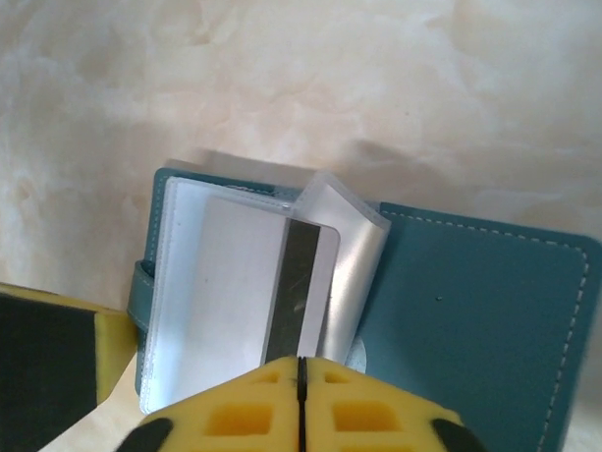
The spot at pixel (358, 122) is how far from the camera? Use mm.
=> 130 mm
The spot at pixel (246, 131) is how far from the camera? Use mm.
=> 151 mm
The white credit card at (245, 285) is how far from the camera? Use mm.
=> 129 mm
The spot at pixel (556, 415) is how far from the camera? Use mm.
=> 101 mm
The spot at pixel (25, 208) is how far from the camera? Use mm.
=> 220 mm
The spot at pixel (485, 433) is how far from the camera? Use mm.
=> 109 mm
